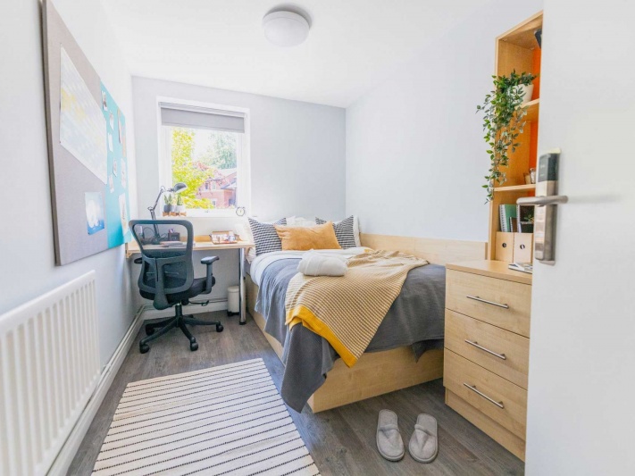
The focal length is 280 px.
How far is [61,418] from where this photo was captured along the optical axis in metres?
0.95

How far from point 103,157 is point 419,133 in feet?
7.45

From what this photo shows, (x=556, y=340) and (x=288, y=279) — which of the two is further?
(x=288, y=279)

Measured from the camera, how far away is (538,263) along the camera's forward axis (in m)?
0.68

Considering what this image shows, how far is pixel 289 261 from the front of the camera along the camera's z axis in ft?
6.64

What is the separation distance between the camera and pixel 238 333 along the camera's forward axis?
7.98 ft

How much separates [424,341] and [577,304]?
43.2 inches

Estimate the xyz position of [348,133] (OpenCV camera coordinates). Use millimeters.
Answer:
(381, -1285, 3504)

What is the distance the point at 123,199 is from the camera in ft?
6.91

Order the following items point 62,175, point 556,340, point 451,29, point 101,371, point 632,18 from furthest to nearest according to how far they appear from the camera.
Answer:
point 451,29 → point 101,371 → point 62,175 → point 556,340 → point 632,18

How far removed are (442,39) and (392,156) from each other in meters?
0.95

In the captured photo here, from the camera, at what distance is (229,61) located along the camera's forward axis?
2.45 m

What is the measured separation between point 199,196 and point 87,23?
5.72 feet

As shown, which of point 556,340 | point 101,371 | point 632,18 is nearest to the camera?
point 632,18

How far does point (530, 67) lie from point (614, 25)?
4.31ft

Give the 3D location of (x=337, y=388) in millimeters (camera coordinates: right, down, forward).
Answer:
(99, 766, 1456)

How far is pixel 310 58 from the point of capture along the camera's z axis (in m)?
2.41

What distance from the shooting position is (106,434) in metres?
1.27

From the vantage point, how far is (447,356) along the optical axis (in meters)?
1.46

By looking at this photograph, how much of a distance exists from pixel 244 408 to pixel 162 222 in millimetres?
1361

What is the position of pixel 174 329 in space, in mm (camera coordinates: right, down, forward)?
(-1269, 815, 2509)

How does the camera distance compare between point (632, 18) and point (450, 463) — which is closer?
point (632, 18)

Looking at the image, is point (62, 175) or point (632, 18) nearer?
point (632, 18)
